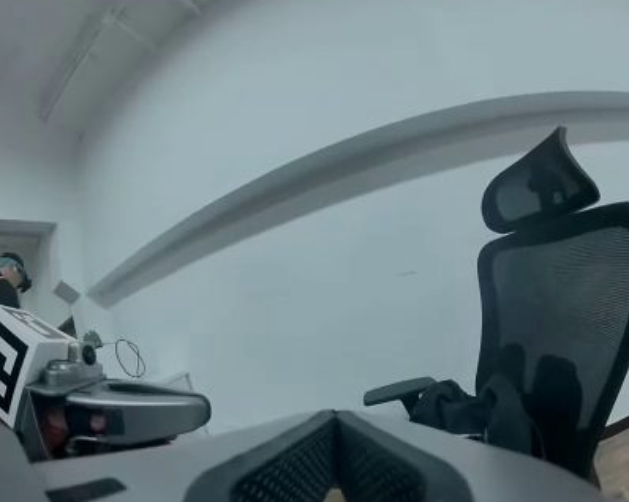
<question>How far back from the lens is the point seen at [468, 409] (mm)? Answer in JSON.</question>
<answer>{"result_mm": 350}</answer>
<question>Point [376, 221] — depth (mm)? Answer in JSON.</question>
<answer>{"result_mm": 857}</answer>
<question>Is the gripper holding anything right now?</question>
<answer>Nothing that can be seen</answer>
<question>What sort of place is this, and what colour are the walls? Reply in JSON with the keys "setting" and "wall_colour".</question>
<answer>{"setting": "indoor room", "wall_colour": "white"}</answer>
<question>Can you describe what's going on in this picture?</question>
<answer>This is a wide-angle view of a plain indoor room with pale walls and a long ledge or beam running across the wall. A dark mesh office chair with a headrest stands on the right, with something dark on its seat. On the left there is some grey equipment with a black-and-white marker, and part of a person is visible at the edge.</answer>
